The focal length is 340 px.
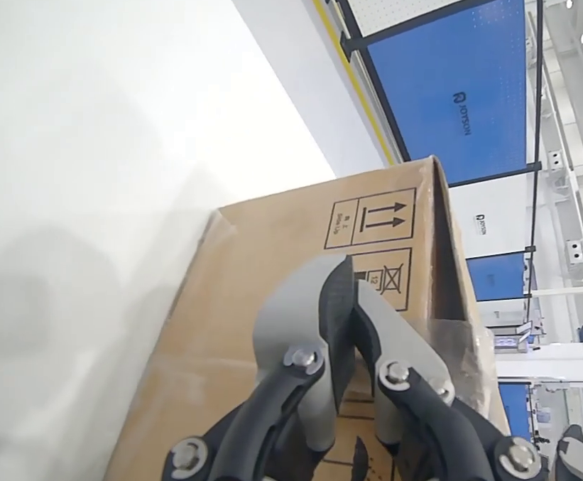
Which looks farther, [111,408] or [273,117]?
[273,117]

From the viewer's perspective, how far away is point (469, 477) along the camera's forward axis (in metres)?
0.052

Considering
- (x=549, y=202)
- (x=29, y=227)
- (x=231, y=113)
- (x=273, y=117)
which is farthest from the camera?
(x=549, y=202)

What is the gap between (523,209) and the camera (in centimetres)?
316.2

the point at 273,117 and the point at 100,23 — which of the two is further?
the point at 273,117

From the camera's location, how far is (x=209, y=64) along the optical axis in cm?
28.9

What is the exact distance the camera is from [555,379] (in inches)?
220.98

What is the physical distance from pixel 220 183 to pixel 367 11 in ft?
7.501

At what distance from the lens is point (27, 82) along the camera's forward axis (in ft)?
0.598

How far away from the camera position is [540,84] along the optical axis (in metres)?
2.168

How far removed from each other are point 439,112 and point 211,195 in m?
2.705

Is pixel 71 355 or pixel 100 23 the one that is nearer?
pixel 71 355

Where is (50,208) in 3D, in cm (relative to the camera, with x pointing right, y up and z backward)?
(-11.4, 1.5, -18.1)

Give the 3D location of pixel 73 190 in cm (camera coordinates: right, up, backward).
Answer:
(-10.9, 2.4, -19.1)

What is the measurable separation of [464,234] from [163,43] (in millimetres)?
4008

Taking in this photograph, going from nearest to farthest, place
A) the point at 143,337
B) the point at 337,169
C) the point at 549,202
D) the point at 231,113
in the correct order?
1. the point at 143,337
2. the point at 231,113
3. the point at 337,169
4. the point at 549,202

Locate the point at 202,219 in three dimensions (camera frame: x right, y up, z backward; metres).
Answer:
(-0.062, 0.014, -0.257)

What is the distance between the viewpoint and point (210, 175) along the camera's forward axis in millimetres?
271

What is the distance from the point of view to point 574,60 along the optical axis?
20.435ft

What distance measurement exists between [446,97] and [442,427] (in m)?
2.805

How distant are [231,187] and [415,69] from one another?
8.109 feet

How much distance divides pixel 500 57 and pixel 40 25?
2.609 meters

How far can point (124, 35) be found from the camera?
0.755ft
